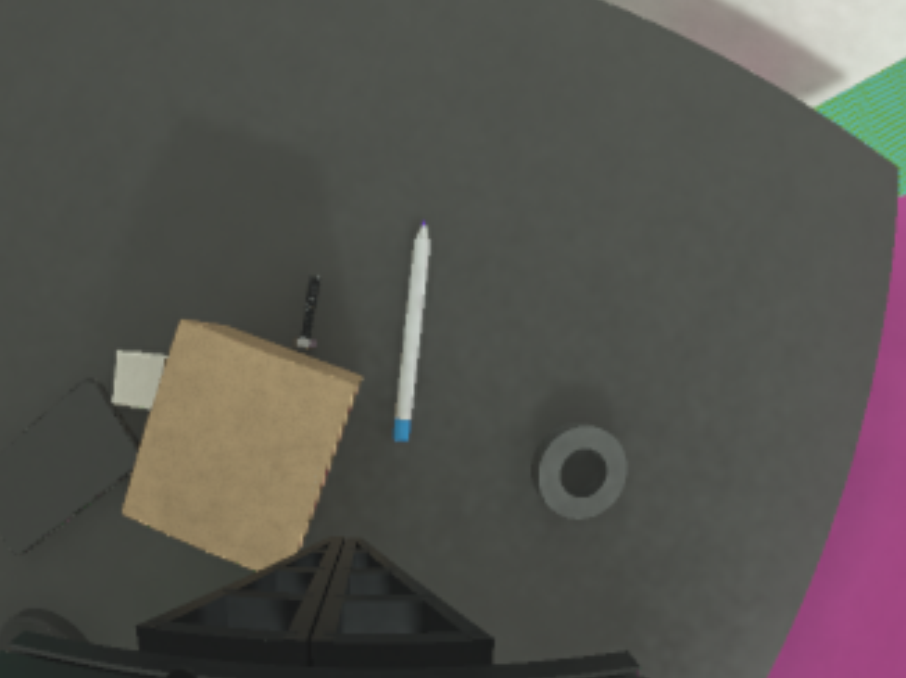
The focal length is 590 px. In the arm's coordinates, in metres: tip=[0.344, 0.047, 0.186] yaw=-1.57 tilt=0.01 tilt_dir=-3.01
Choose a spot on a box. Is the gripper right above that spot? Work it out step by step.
Box: pixel (237, 443)
Spot straight below the gripper: (364, 438)
Error right in the image ≈ -0.059 m
Error up in the image ≈ 0.011 m
Image right, in the arm's axes = (cos(yaw), sin(yaw)) = (cos(-1.57), sin(-1.57)) = (0.001, -1.000)
Image up, in the arm's axes = (-sin(yaw), cos(yaw)) = (1.000, 0.001)
Move = error right × image right + error up × image up = -0.059 × (0.001, -1.000) + 0.011 × (1.000, 0.001) = (0.011, 0.059) m
Goal = tip + move = (0.344, 0.047) + (0.011, 0.059) = (0.355, 0.106) m
Distance to move = √(0.011² + 0.059²) = 0.060 m
Lined up (within 0.02 m)? 0.060 ≥ 0.02, so no
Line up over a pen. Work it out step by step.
Pen: pixel (412, 337)
Spot straight below the gripper: (364, 438)
Error right in the image ≈ 0.029 m
Error up in the image ≈ 0.063 m
Image right, in the arm's axes = (cos(yaw), sin(yaw)) = (cos(-1.57), sin(-1.57)) = (0.001, -1.000)
Image up, in the arm's axes = (-sin(yaw), cos(yaw)) = (1.000, 0.001)
Move = error right × image right + error up × image up = 0.029 × (0.001, -1.000) + 0.063 × (1.000, 0.001) = (0.063, -0.029) m
Goal = tip + move = (0.344, 0.047) + (0.063, -0.029) = (0.407, 0.018) m
Distance to move = √(0.063² + (-0.029)²) = 0.069 m
Lined up before the move (within 0.02 m)? 0.069 ≥ 0.02, so no
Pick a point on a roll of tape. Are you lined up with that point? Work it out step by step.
Roll of tape: pixel (596, 487)
Spot straight below the gripper: (364, 438)
Error right in the image ≈ 0.148 m
Error up in the image ≈ -0.032 m
Image right, in the arm's axes = (cos(yaw), sin(yaw)) = (cos(-1.57), sin(-1.57)) = (0.001, -1.000)
Image up, in the arm's axes = (-sin(yaw), cos(yaw)) = (1.000, 0.001)
Move = error right × image right + error up × image up = 0.148 × (0.001, -1.000) + (-0.032) × (1.000, 0.001) = (-0.032, -0.148) m
Goal = tip + move = (0.344, 0.047) + (-0.032, -0.148) = (0.312, -0.101) m
Distance to move = √((-0.032)² + (-0.148)²) = 0.151 m
Lined up (within 0.02 m)? 0.151 ≥ 0.02, so no
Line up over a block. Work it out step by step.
Block: pixel (137, 379)
Spot straight below the gripper: (364, 438)
Error right in the image ≈ -0.136 m
Error up in the image ≈ 0.037 m
Image right, in the arm's axes = (cos(yaw), sin(yaw)) = (cos(-1.57), sin(-1.57)) = (0.001, -1.000)
Image up, in the arm's axes = (-sin(yaw), cos(yaw)) = (1.000, 0.001)
Move = error right × image right + error up × image up = -0.136 × (0.001, -1.000) + 0.037 × (1.000, 0.001) = (0.037, 0.136) m
Goal = tip + move = (0.344, 0.047) + (0.037, 0.136) = (0.381, 0.183) m
Distance to move = √(0.037² + 0.136²) = 0.141 m
Lined up before the move (within 0.02 m)? 0.141 ≥ 0.02, so no
